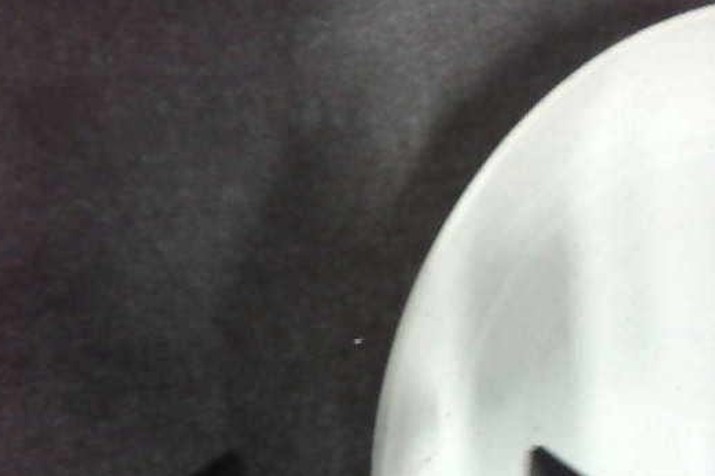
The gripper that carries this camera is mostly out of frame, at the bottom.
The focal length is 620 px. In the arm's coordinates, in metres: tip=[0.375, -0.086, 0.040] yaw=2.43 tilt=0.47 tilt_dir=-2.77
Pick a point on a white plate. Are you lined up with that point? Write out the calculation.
White plate: pixel (610, 313)
Spot straight below the gripper: (391, 467)
Gap right in the image ≈ 0.057 m
Gap up in the image ≈ 0.031 m
Image right, in the arm's axes = (cos(yaw), sin(yaw)) = (cos(2.43), sin(2.43)) = (-0.757, 0.653)
Image up, in the arm's axes = (-sin(yaw), cos(yaw)) = (-0.653, -0.757)
Move = gap right × image right + gap up × image up = 0.057 × (-0.757, 0.653) + 0.031 × (-0.653, -0.757) = (-0.063, 0.014) m
Goal = tip + move = (0.375, -0.086) + (-0.063, 0.014) = (0.312, -0.072) m
Distance to move = √((-0.063)² + 0.014²) = 0.065 m
Lined up (within 0.02 m)? 0.065 ≥ 0.02, so no
